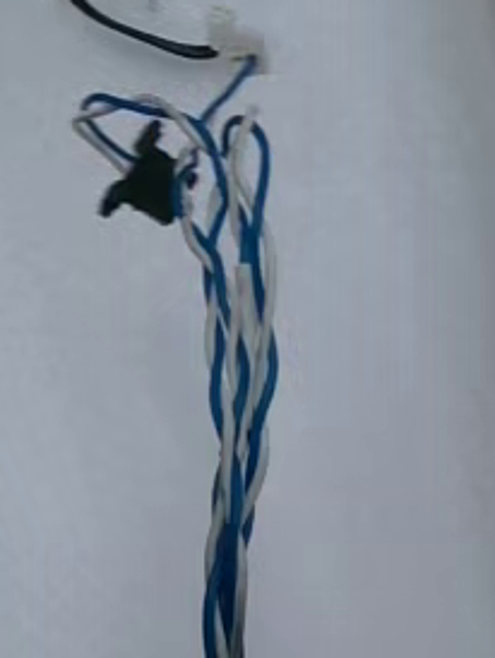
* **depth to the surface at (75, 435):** 204 mm
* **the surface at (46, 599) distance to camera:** 205 mm
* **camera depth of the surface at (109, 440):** 204 mm
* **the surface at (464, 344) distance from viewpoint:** 198 mm
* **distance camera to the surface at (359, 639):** 200 mm
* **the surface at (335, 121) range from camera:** 200 mm
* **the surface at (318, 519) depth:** 201 mm
